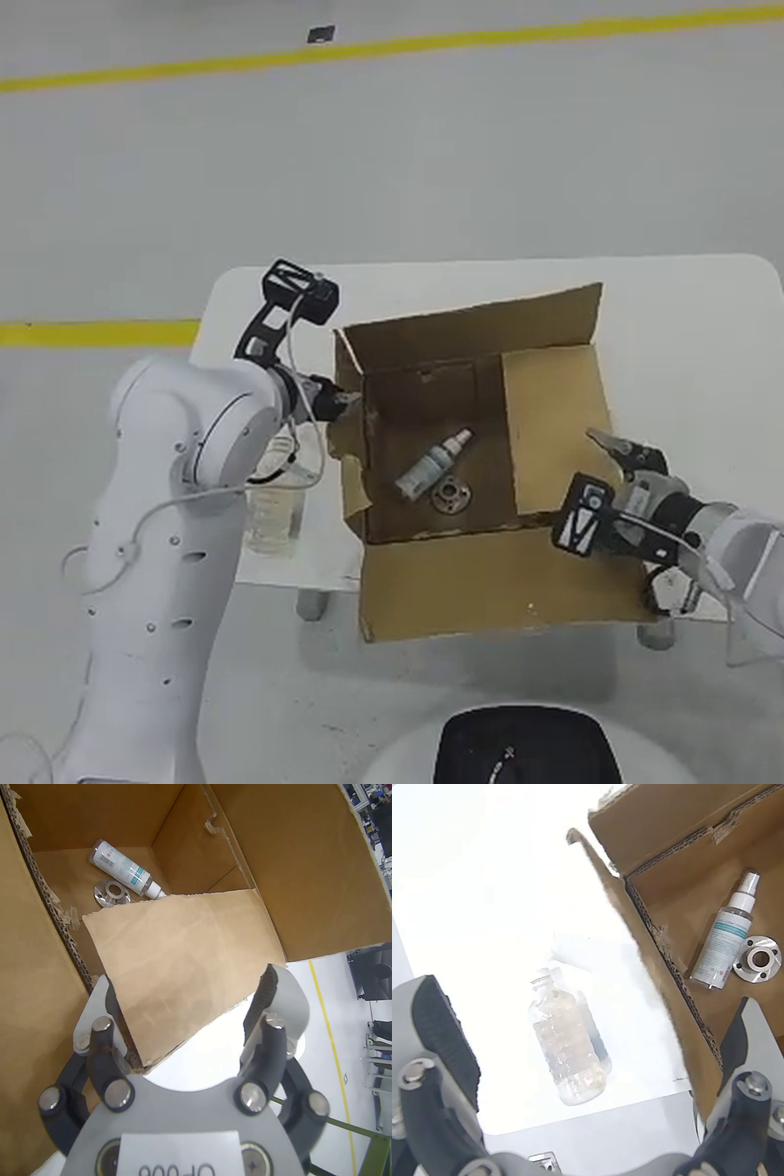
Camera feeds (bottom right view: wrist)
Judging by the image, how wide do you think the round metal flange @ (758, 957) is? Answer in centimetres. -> 4.7 cm
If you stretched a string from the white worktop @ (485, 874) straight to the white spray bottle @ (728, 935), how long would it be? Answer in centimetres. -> 33.0 cm
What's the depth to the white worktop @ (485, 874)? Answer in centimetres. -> 40.7 cm
